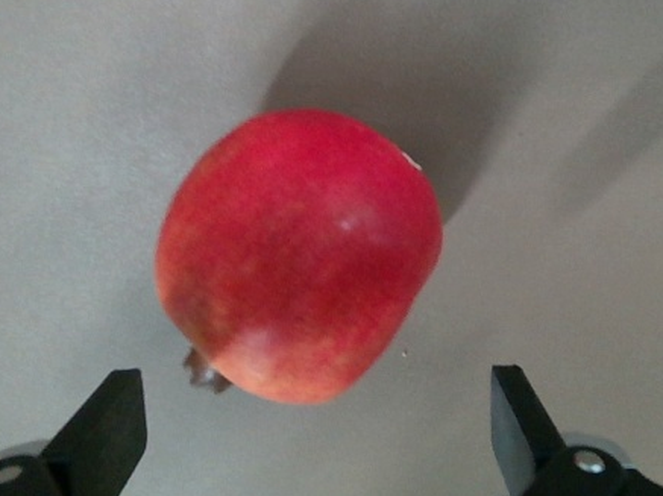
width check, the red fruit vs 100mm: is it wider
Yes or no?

no

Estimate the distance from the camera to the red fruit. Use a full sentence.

The red fruit is at a depth of 136mm.

